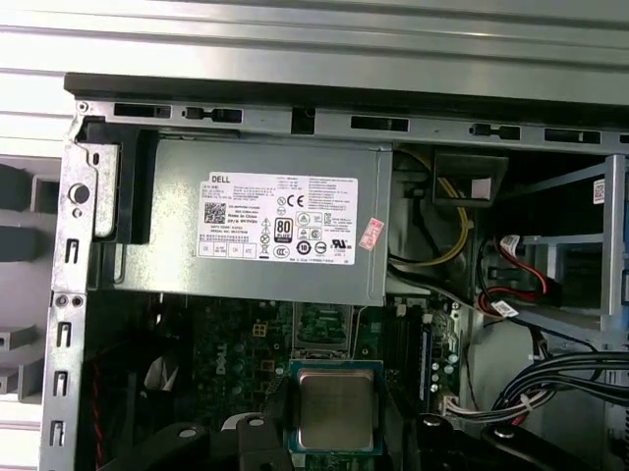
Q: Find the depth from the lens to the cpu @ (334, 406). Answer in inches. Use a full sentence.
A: The camera sees the cpu @ (334, 406) at a depth of 6.0 inches.
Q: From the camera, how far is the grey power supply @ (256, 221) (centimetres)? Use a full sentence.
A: Relative to the camera, the grey power supply @ (256, 221) sits at a depth of 19.1 centimetres.
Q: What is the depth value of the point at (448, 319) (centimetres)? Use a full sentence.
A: Seen from the camera, the point at (448, 319) lies at a depth of 32.9 centimetres.
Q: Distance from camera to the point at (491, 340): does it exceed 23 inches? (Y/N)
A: N
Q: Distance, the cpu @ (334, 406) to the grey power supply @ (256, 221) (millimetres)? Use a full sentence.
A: Going straight from the cpu @ (334, 406) to the grey power supply @ (256, 221) covers 92 millimetres.
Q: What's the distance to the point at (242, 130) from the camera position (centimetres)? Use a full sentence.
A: Seen from the camera, the point at (242, 130) lies at a depth of 18.3 centimetres.
